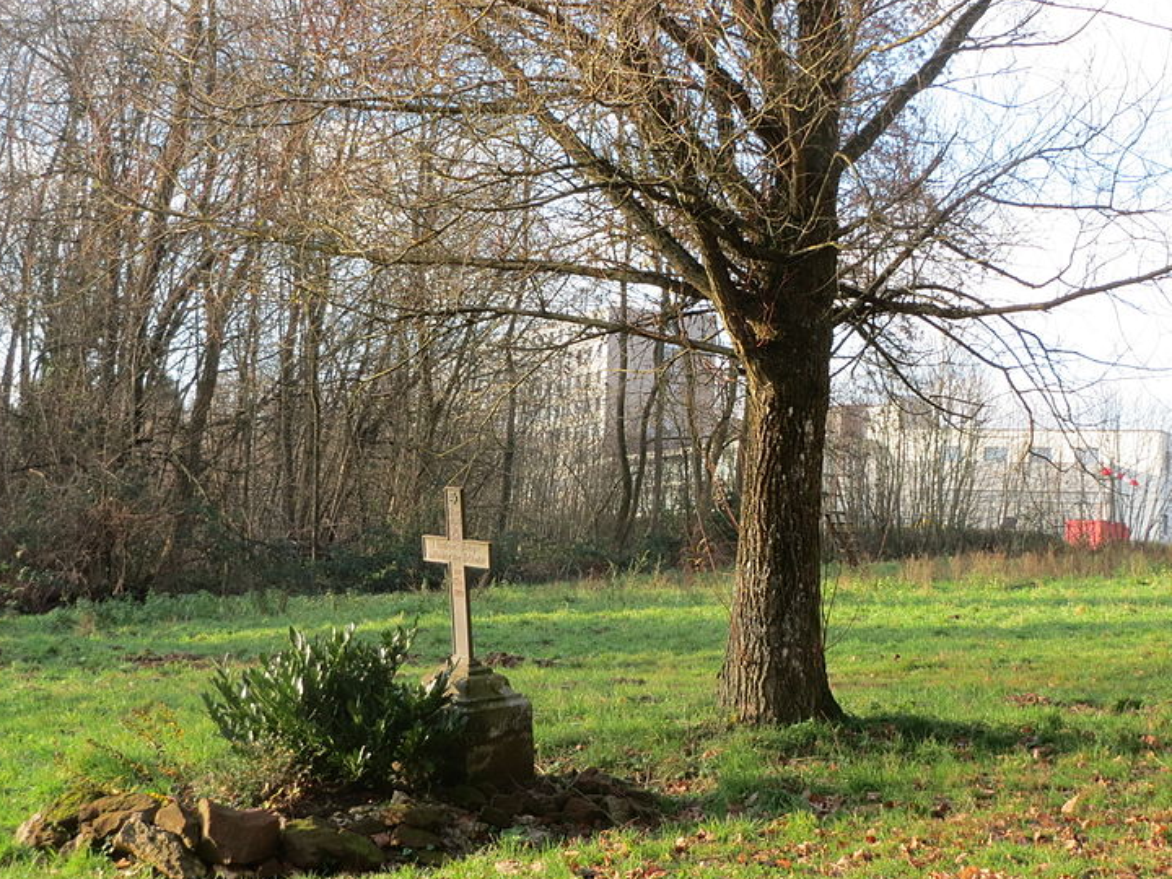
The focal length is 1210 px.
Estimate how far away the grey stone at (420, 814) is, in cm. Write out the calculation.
Opposite edges: (383, 810), (451, 820)
Actual size ≈ 38.2 cm
Size in pixels = √((451 - 383)² + (820 - 810)²) = 69 px
Distance from the camera = focal length × actual size / size in pixels = 1210 × 38.2 / 69 = 669.9 cm
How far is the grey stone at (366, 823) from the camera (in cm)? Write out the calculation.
Opposite edges: (342, 821), (383, 821)
Actual size ≈ 23.1 cm
Size in pixels = 383 - 342 = 41 px
Distance from the camera = focal length × actual size / size in pixels = 1210 × 23.1 / 41 = 681.7 cm
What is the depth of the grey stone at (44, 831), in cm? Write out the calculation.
Opposite edges: (16, 828), (73, 838)
Actual size ≈ 32.4 cm
Size in pixels = √((73 - 16)² + (838 - 828)²) = 58 px
Distance from the camera = focal length × actual size / size in pixels = 1210 × 32.4 / 58 = 675.9 cm
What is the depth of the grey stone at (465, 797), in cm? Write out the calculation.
Opposite edges: (446, 789), (487, 802)
Actual size ≈ 25.6 cm
Size in pixels = √((487 - 446)² + (802 - 789)²) = 43 px
Distance from the camera = focal length × actual size / size in pixels = 1210 × 25.6 / 43 = 720.4 cm
